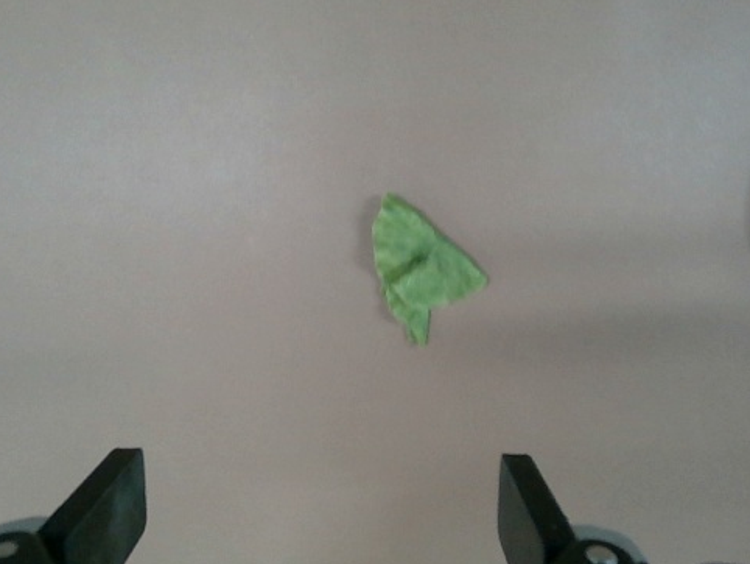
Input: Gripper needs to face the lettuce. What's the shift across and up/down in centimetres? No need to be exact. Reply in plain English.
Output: Shift 7 cm to the right and 2 cm up.
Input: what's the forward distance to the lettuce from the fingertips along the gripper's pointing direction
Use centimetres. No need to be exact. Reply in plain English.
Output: Estimated 39 cm.
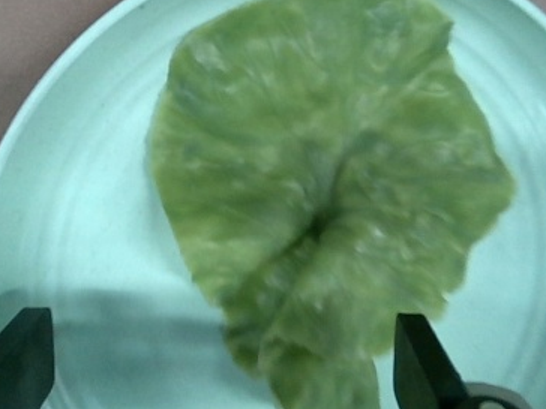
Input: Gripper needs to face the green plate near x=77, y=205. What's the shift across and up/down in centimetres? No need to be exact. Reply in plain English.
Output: Shift 4 cm to the left and 4 cm up.
